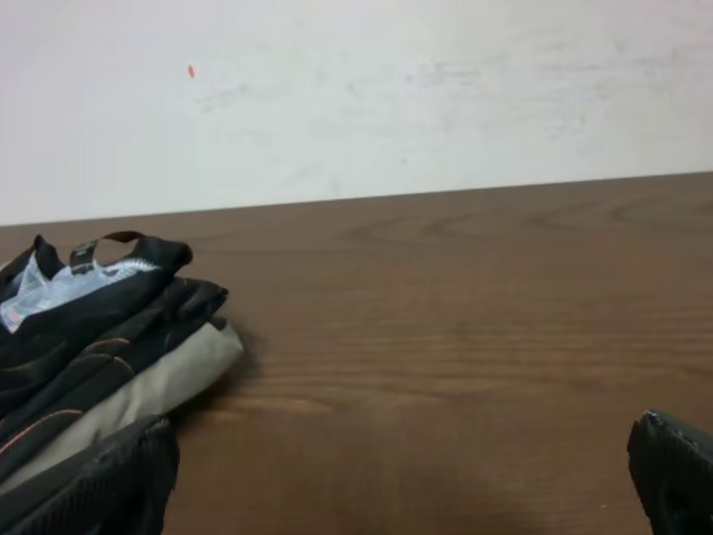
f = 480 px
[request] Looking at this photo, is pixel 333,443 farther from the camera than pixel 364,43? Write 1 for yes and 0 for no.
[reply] 0
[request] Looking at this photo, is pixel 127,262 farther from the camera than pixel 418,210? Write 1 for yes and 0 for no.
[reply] 0
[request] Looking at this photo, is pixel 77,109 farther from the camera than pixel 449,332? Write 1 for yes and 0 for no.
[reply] 1
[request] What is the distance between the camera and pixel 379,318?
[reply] 15.8 inches
